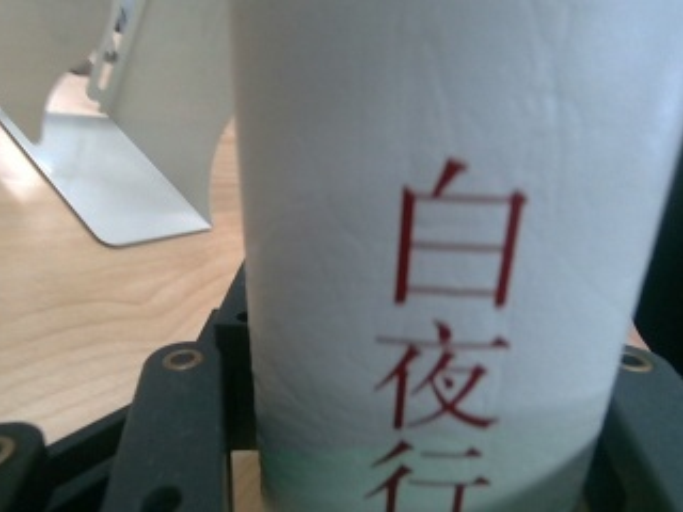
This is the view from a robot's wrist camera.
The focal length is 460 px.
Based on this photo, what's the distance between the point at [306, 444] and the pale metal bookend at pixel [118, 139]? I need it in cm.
34.0 cm
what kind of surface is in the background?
a light wood-grain tabletop
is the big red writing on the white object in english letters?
no, it's written in chinese characters.
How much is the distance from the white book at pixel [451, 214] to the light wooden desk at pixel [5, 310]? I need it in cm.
22.1 cm
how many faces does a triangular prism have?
a triangular prism has five faces.
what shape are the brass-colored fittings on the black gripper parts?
round, like small rings
